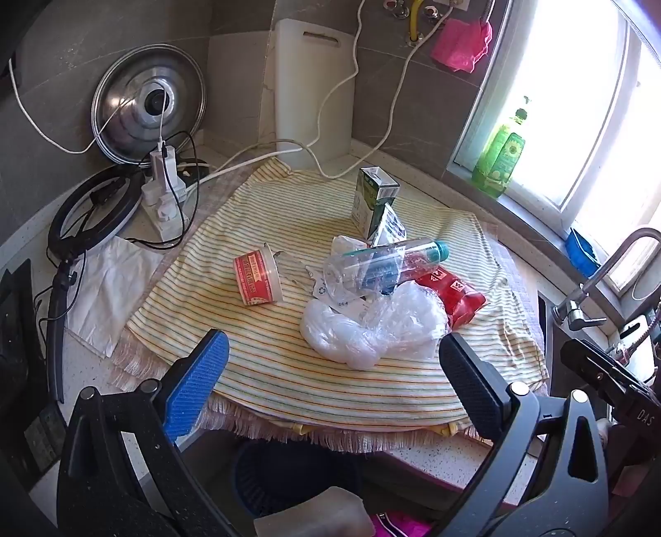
**Question:** Point to a red wrapper.
**Answer:** x=454, y=293

**Question:** Give me the range from the camera to the red cup. Round it. Say it as you would aloud.
**Answer:** Twenty-seven centimetres.

**Question:** Point to the striped cloth.
**Answer:** x=288, y=371

**Question:** Checking: how far is the crumpled plastic bag at x=364, y=330 from my camera right now? Round it. Say it as you would aloud.
**Answer:** Twenty-eight centimetres.

